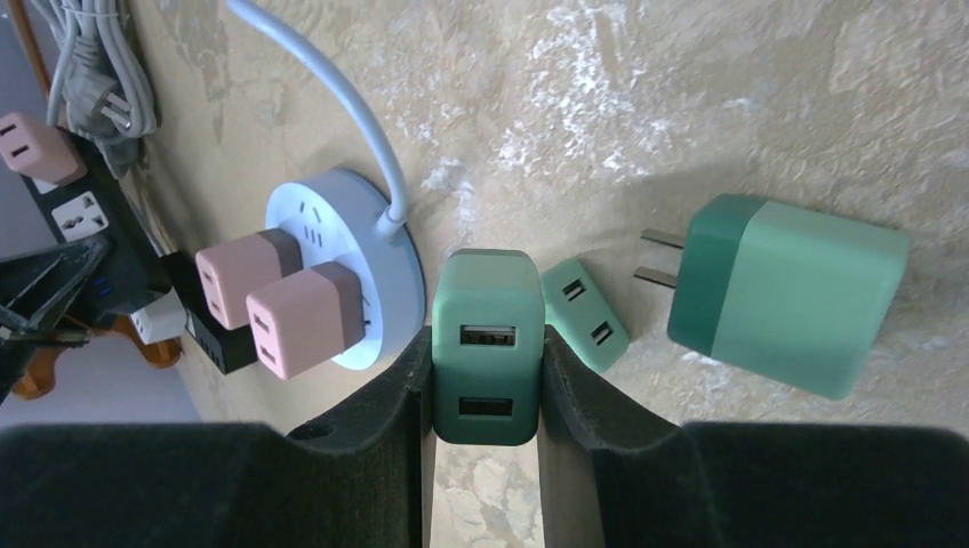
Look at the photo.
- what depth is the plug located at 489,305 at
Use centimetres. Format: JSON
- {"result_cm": 11.0}
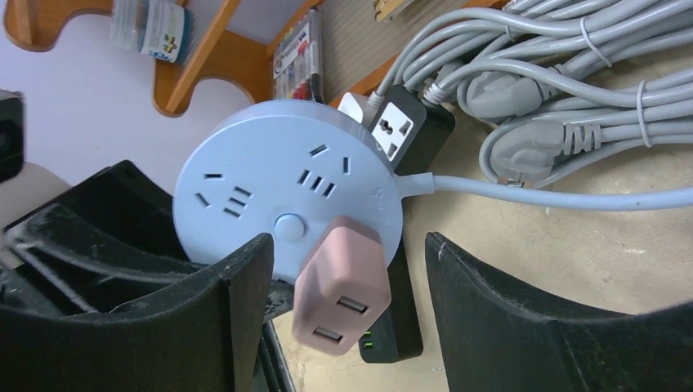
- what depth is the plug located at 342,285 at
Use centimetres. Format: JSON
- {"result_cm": 12.8}
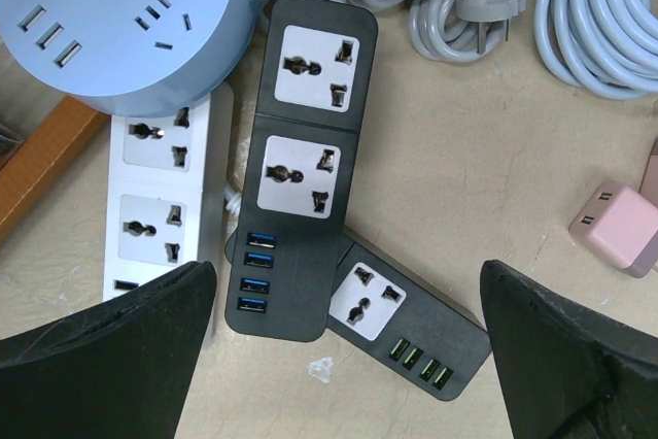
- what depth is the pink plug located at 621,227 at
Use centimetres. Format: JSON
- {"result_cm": 25.7}
